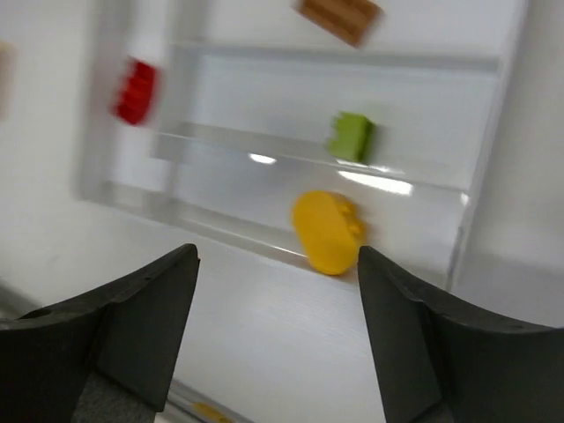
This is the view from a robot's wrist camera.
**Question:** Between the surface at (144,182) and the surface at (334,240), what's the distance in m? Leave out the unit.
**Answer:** 0.230

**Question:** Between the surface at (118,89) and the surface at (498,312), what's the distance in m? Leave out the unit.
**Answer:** 0.412

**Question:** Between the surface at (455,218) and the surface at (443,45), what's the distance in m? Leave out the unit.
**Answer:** 0.122

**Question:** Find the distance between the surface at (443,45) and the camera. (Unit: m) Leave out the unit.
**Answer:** 0.242

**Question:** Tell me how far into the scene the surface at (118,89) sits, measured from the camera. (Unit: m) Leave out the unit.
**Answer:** 0.375

